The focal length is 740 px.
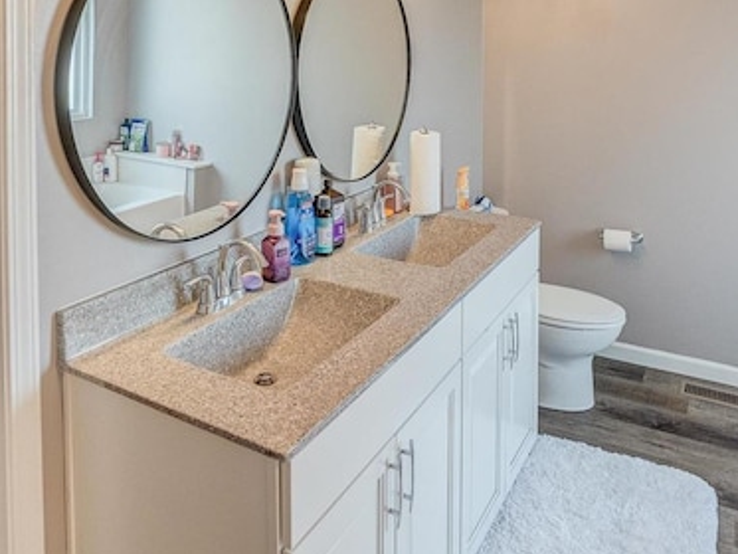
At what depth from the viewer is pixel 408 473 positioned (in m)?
1.62

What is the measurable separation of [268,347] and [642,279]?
216 centimetres

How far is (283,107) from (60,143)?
0.74 m

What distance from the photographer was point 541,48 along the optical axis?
11.1ft

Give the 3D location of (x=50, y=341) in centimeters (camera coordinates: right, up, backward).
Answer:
(-60, -12, -139)

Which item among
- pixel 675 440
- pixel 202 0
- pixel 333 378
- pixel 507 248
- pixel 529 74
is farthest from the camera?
pixel 529 74

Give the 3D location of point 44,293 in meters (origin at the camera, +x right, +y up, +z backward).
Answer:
(-0.60, -0.03, -1.36)

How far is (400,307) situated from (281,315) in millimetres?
318

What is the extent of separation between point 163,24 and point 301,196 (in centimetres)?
64

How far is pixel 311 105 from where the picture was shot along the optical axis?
216cm

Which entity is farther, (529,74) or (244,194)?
(529,74)

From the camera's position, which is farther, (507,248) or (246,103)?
(507,248)

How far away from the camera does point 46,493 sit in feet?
4.73

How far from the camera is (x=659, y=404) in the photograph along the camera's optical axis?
3.15 m

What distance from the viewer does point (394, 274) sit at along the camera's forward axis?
6.60ft

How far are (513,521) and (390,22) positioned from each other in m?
1.68

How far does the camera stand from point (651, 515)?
239 cm

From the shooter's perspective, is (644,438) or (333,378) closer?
(333,378)

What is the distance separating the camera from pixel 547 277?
11.8ft

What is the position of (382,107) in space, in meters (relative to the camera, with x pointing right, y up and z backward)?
(0.05, 0.59, -2.57)

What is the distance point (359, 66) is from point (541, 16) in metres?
1.36

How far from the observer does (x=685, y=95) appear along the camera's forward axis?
3143 mm

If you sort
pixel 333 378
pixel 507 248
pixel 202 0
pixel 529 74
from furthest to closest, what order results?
1. pixel 529 74
2. pixel 507 248
3. pixel 202 0
4. pixel 333 378
